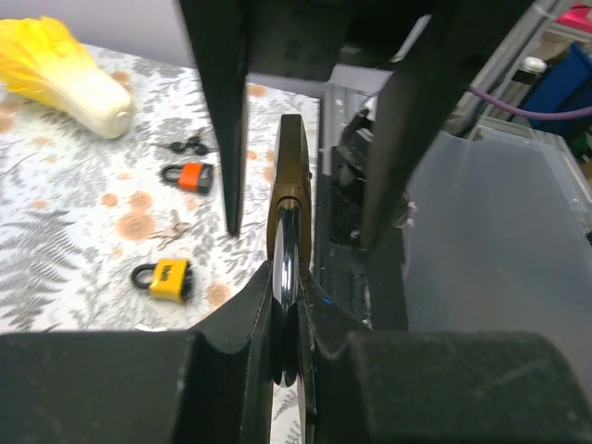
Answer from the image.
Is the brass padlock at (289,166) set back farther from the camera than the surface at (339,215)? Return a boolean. False
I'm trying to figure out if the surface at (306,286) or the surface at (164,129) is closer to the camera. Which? surface at (306,286)
